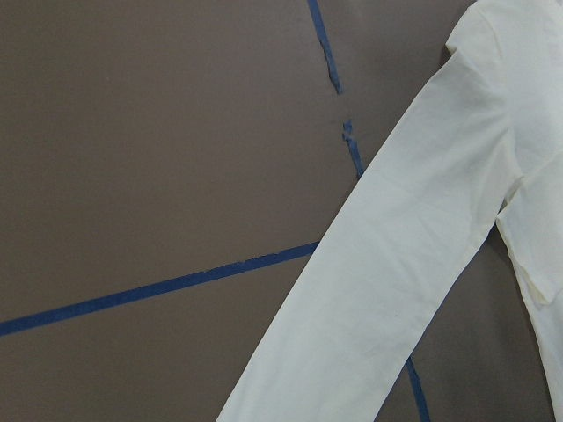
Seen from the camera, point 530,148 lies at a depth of 18.4 in.
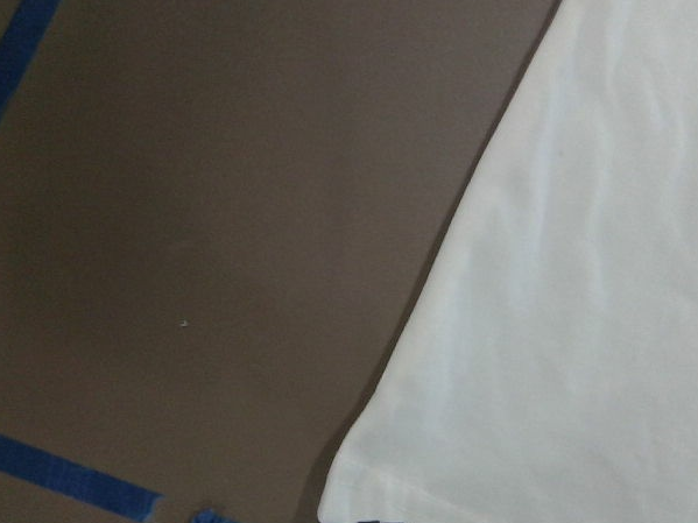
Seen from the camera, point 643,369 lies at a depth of 7.5 in.
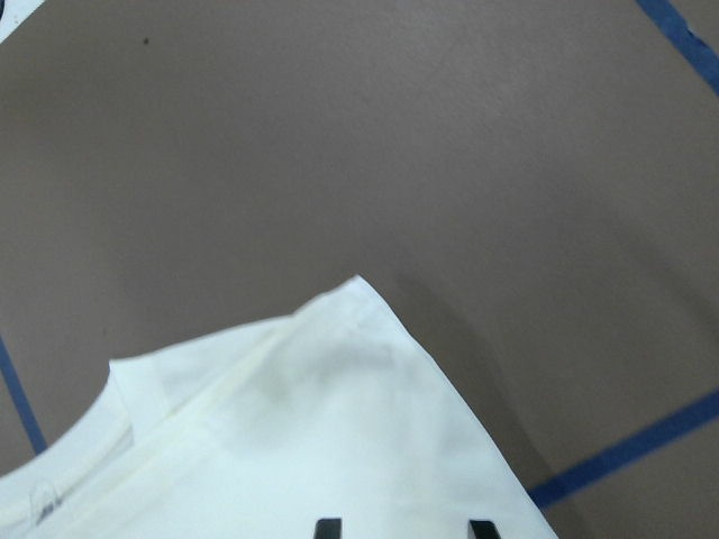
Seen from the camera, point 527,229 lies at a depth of 9.3 in.
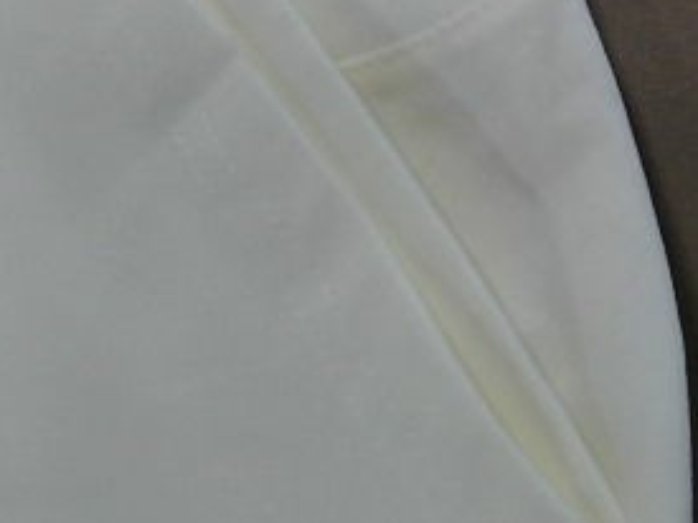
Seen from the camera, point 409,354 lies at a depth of 7.5 in.
